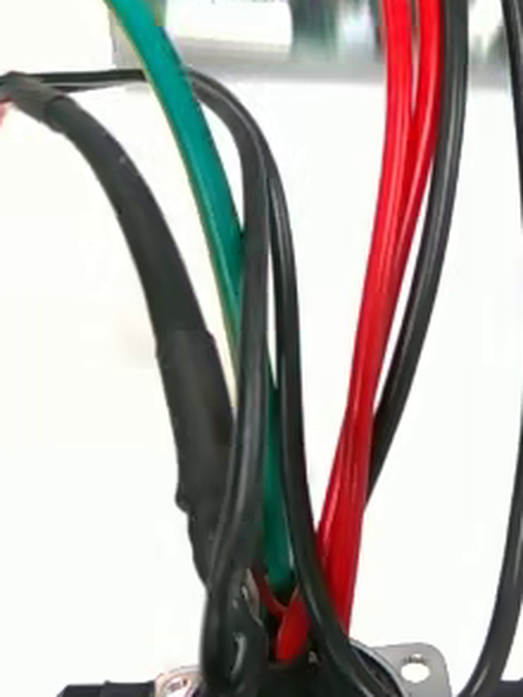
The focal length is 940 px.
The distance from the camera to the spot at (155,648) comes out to 40.2cm.
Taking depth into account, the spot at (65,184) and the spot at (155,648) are 24.8cm apart.
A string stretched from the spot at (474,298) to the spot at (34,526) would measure 26.7cm.
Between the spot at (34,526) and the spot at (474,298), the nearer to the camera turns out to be the spot at (34,526).
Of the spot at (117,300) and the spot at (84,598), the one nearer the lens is the spot at (84,598).
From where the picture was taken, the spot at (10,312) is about 46.6cm away.
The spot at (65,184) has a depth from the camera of 51.1cm.
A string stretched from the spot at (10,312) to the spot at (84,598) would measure 14.4cm.
